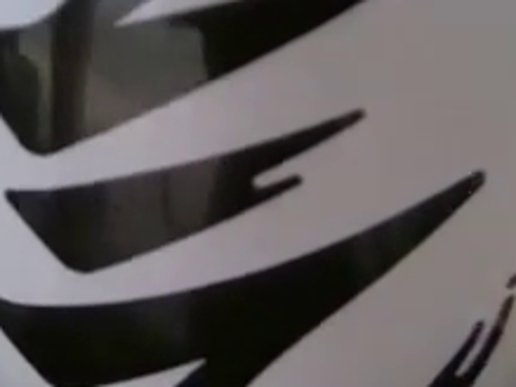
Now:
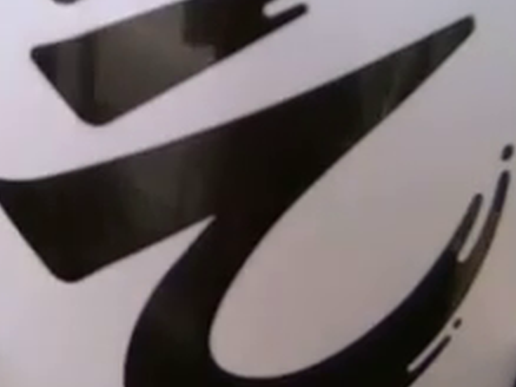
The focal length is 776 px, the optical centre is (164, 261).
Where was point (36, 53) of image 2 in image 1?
moved
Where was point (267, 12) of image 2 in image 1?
moved
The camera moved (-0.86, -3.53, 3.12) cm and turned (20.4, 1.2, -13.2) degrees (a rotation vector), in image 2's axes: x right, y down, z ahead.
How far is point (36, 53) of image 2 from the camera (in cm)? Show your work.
In image 1: it moved, so can't triangulate
Depth ≈ 5.8 cm
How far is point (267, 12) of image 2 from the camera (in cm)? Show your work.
In image 1: it moved, so can't triangulate
Depth ≈ 5.2 cm
